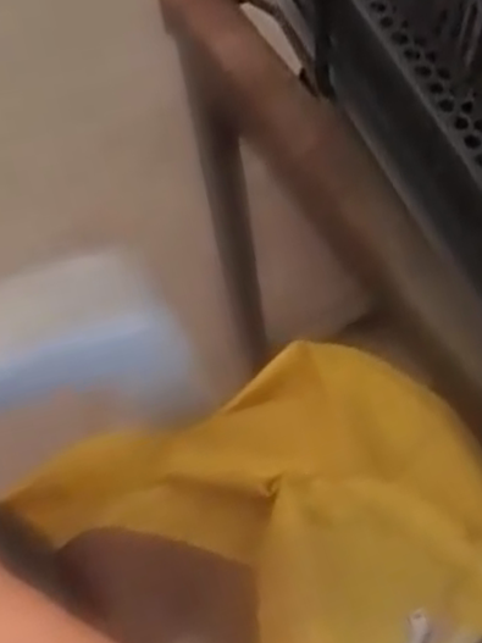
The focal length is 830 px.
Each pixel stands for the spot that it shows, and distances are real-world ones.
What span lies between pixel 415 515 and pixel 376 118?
8.64 inches

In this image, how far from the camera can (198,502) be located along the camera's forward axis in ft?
1.30

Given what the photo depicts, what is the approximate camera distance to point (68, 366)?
14.47 inches

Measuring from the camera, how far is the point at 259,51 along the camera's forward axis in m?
0.55

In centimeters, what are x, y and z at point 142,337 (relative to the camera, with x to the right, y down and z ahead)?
(-4.1, 0.8, 36.8)

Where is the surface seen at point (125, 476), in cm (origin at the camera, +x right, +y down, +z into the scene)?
(-5.5, 7.5, 40.5)

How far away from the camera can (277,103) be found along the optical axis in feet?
1.73

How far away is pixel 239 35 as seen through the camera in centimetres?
55.5

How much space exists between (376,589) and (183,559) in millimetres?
91

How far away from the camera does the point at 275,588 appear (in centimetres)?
35.0

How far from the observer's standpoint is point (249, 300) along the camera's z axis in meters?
0.69

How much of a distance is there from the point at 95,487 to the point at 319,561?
0.396 feet

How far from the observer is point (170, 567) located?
0.38m

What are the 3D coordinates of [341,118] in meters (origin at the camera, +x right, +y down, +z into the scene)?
(0.060, -0.117, 0.496)

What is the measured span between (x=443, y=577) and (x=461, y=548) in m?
0.02

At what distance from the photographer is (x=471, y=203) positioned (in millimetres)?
394
